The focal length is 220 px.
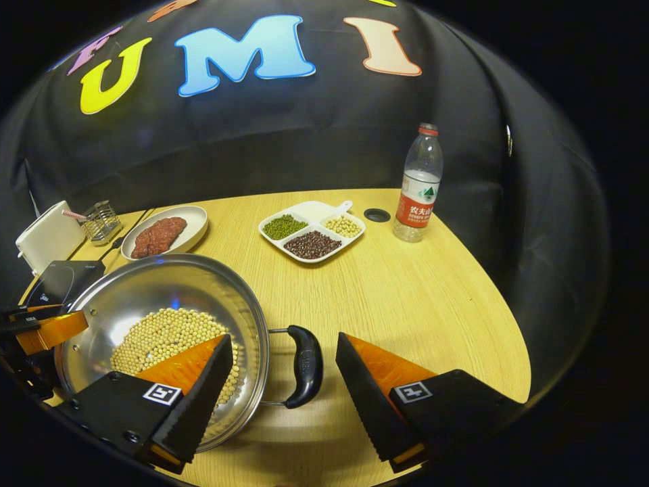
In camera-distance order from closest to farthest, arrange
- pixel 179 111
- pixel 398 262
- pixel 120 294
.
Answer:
pixel 120 294
pixel 398 262
pixel 179 111

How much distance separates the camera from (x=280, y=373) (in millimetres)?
181

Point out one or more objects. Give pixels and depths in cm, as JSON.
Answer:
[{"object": "bottle", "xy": [418, 186], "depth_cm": 30.5}, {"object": "table", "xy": [424, 304], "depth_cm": 25.6}, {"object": "divided dish", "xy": [311, 233], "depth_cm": 37.2}]

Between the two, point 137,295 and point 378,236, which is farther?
point 378,236

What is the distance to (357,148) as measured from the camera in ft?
1.708

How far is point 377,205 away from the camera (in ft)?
1.594

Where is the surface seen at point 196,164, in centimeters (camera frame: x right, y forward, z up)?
(-34.5, 49.1, 25.9)

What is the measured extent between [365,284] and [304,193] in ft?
1.156

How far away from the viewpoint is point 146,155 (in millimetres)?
433

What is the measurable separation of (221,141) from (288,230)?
0.355m

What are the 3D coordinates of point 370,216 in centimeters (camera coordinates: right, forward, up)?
(9.7, 44.1, 6.2)

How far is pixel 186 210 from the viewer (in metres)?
0.442

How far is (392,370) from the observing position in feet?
0.309

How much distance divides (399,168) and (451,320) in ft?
1.575

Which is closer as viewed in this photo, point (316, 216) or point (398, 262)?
point (398, 262)

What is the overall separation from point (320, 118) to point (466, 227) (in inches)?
22.65

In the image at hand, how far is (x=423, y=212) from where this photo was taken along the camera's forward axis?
0.327 m

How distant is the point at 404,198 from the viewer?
0.335 metres
